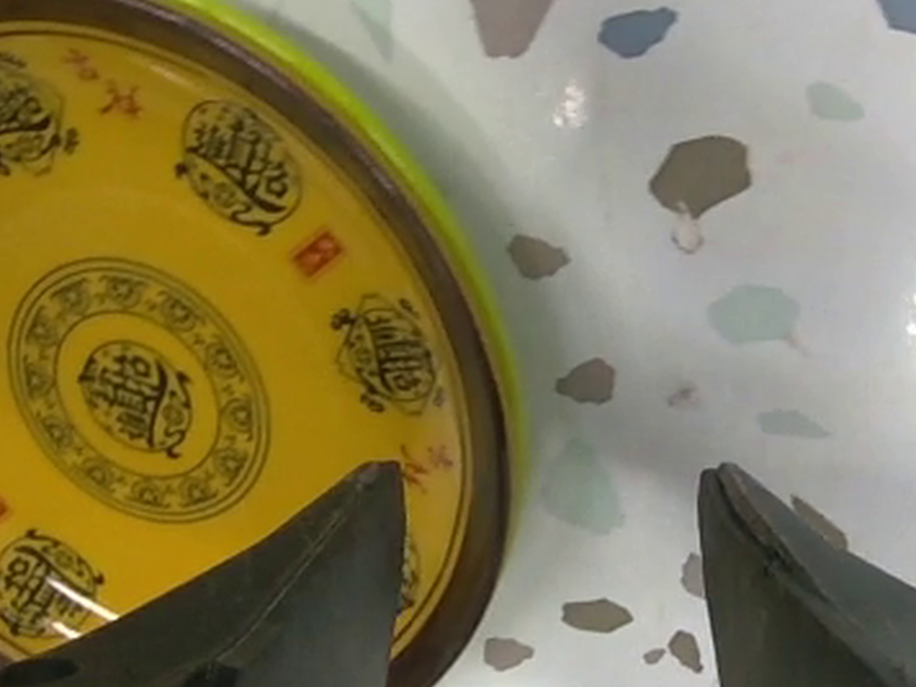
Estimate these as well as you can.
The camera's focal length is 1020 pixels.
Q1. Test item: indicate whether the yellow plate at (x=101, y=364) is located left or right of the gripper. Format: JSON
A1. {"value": "left"}

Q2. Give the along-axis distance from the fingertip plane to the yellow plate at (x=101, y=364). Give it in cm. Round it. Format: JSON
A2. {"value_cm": 4}

